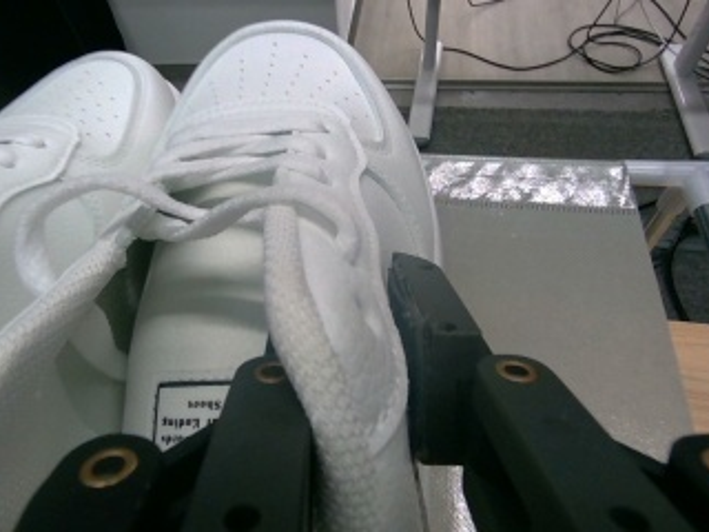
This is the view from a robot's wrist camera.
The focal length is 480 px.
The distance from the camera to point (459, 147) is 142.7 centimeters.
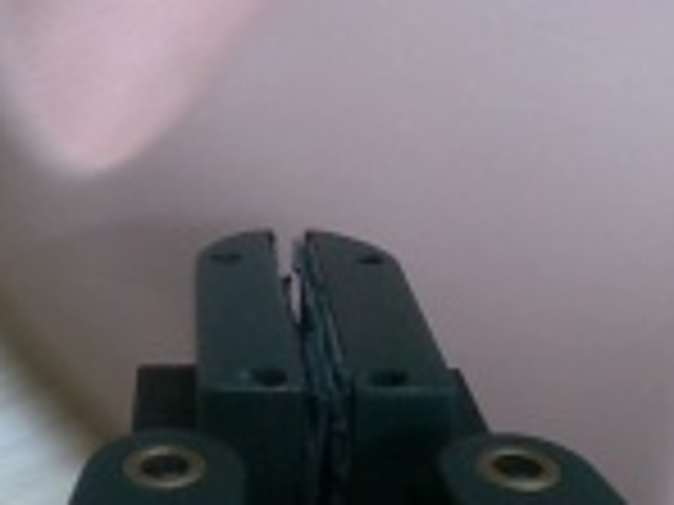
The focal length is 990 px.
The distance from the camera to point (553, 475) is 7.7 centimeters.
